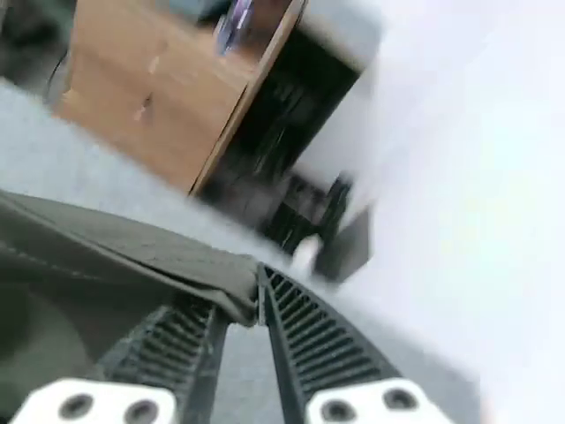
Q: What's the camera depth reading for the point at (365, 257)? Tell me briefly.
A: Maybe 1.189 m.
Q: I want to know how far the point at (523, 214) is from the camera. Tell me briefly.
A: Maybe 0.750 m.
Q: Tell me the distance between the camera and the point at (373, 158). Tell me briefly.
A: 1.545 m from the camera.
